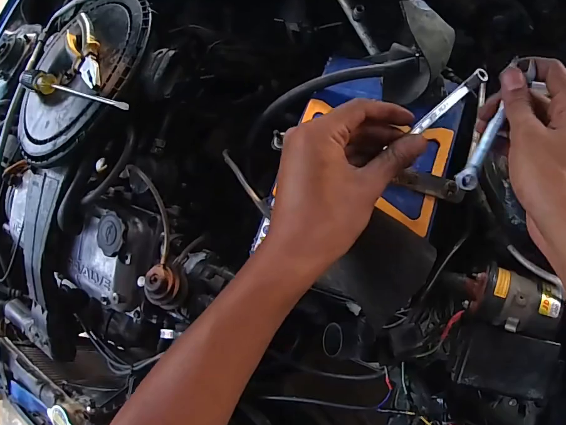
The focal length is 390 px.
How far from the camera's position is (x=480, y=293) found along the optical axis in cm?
33.5

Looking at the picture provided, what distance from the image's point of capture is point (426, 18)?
334 millimetres

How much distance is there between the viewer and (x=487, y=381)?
1.055 ft

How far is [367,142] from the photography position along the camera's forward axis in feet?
0.982

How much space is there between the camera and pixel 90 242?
539mm

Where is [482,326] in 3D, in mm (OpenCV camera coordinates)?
(194, 116, 335)

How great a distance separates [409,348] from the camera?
1.086 feet

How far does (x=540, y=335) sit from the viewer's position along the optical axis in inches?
12.18

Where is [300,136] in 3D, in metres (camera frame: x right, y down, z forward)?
(0.011, -0.051, 0.262)

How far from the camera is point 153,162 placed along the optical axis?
20.34 inches

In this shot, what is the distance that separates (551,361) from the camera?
0.304m

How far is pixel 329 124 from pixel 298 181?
0.044 meters

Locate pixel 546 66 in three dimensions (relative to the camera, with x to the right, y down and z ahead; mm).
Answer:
(188, -115, 223)

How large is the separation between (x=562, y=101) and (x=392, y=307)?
0.217 m
